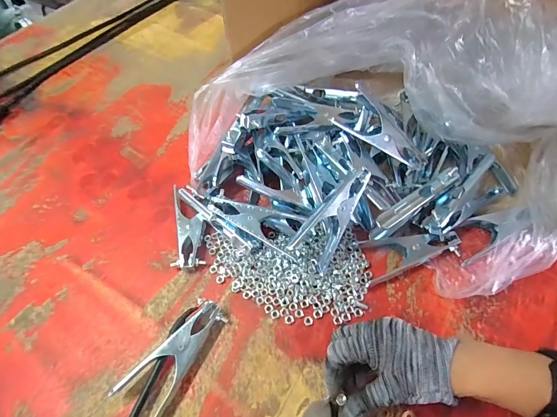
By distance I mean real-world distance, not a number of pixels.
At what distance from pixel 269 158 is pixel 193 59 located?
1.303 ft

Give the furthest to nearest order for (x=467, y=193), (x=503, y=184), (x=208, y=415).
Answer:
(x=503, y=184) > (x=467, y=193) > (x=208, y=415)

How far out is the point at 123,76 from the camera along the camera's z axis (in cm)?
67.5

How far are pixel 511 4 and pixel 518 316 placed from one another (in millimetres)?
354

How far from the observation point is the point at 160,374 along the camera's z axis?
362 mm

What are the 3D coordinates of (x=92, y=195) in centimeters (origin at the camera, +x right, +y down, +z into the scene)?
(-29.5, -2.1, 50.9)

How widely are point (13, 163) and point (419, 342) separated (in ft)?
2.24

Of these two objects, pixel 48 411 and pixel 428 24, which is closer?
pixel 48 411

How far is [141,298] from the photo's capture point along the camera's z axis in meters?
0.41

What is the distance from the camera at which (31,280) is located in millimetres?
441

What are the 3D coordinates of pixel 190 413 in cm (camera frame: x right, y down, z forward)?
(-9.5, 22.0, 34.4)

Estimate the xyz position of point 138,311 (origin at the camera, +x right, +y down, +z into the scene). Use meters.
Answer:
(-0.177, 0.130, 0.406)

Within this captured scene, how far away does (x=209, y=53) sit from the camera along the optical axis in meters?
0.69

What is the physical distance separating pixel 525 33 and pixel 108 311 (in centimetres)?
59.3

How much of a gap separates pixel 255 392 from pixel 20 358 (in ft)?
0.95

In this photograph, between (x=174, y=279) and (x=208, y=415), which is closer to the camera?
(x=208, y=415)

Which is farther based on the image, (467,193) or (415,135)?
(415,135)

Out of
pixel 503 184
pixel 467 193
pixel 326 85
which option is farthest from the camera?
pixel 326 85

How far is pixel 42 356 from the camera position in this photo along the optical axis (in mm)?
388

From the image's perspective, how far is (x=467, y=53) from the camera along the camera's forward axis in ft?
1.26

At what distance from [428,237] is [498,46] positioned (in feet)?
0.78

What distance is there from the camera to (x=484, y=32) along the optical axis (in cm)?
37.0

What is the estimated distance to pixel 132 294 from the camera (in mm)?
418
